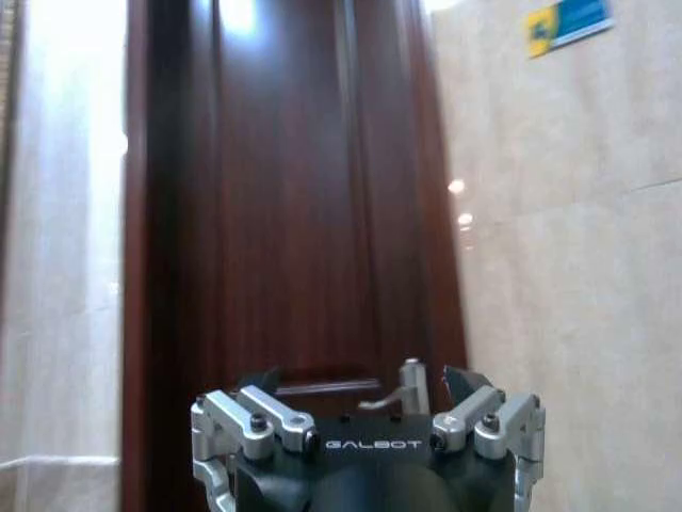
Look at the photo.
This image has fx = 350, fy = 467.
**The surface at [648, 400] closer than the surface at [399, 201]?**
yes

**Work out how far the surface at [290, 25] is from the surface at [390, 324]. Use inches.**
25.4 inches

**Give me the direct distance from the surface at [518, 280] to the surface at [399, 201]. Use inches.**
10.8 inches

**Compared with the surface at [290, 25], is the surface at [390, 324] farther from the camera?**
no

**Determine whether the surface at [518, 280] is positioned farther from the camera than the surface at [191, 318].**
no

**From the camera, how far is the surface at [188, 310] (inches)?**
36.3 inches

